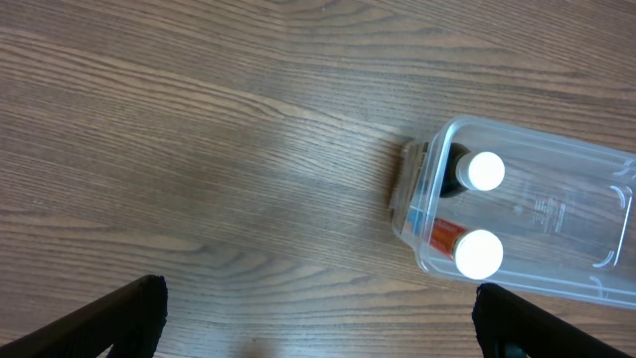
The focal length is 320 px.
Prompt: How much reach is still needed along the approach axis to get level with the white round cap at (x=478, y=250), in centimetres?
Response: 10.5 cm

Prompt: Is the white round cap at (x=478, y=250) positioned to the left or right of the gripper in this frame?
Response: right

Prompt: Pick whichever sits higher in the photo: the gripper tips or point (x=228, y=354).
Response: the gripper tips

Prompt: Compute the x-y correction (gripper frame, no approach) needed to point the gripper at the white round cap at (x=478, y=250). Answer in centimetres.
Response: 10.9 cm right / 6.7 cm down

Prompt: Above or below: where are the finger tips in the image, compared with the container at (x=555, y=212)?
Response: below

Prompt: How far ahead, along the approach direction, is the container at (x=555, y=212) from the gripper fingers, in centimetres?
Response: 25.5 cm

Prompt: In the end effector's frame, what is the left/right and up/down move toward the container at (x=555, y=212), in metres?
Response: 0.281 m right / 0.130 m down

